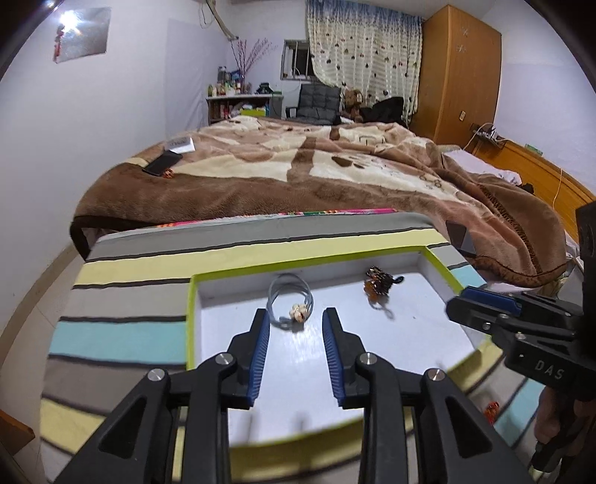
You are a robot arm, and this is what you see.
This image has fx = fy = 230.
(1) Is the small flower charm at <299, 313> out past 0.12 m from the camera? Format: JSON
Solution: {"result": true}
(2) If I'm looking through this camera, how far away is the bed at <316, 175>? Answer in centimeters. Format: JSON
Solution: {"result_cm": 67}
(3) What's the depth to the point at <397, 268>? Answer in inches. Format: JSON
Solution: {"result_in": 11}
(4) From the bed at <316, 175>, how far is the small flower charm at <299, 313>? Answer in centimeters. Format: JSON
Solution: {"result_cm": 56}
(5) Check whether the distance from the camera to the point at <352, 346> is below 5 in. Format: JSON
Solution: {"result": true}
